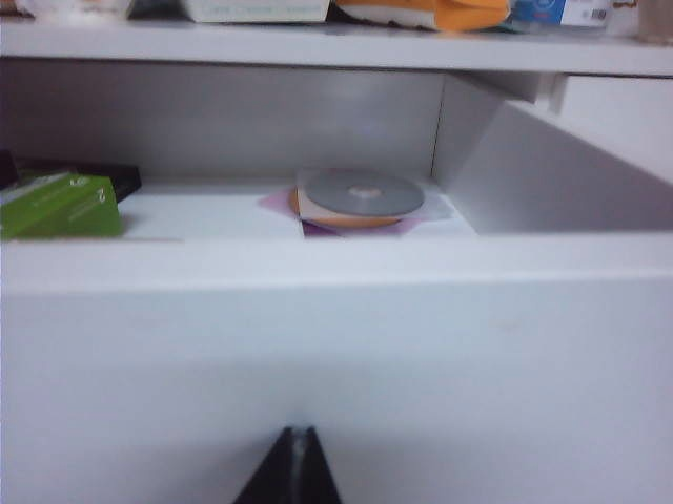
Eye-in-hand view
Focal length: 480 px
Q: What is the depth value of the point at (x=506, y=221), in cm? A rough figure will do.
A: roughly 37 cm
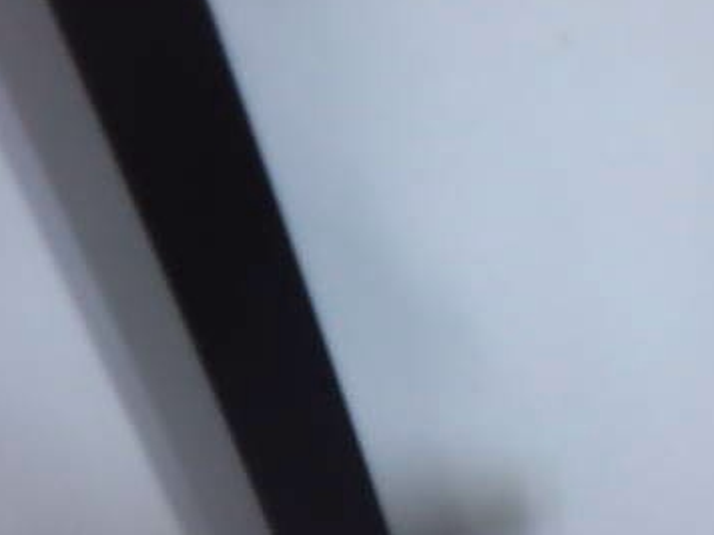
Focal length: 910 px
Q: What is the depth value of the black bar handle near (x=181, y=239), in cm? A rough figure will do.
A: roughly 11 cm
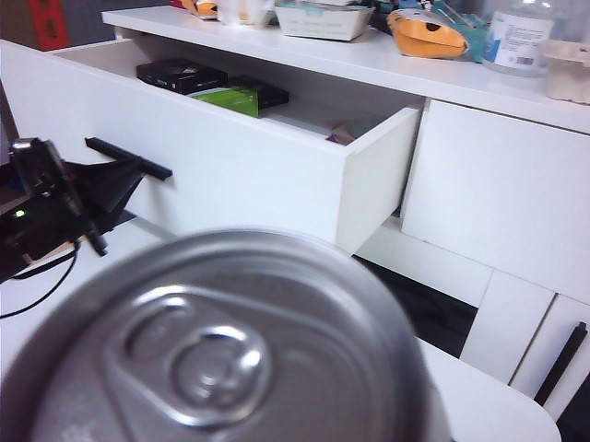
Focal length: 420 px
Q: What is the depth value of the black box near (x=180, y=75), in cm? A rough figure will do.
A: roughly 68 cm
